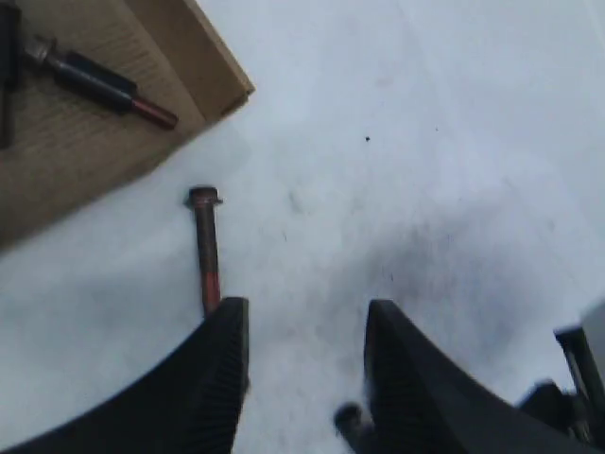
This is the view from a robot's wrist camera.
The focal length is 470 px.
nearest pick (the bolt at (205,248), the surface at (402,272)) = the bolt at (205,248)
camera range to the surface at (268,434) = 24 cm
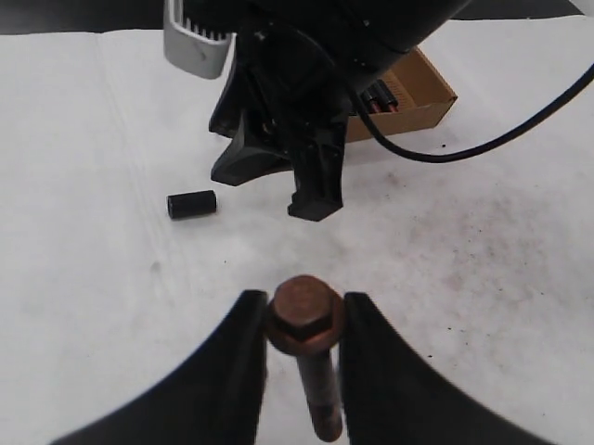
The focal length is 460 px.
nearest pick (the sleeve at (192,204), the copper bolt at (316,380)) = the copper bolt
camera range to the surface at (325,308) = 11 cm
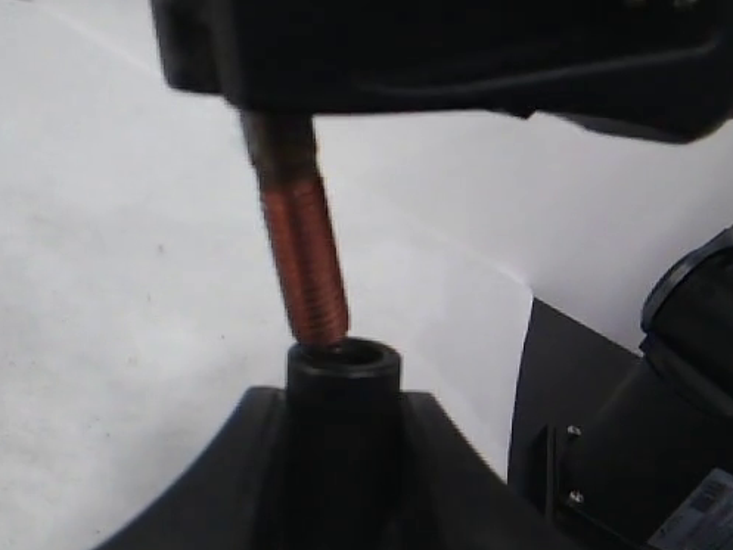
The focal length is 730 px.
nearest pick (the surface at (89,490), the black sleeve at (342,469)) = the black sleeve at (342,469)
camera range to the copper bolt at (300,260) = 10 cm
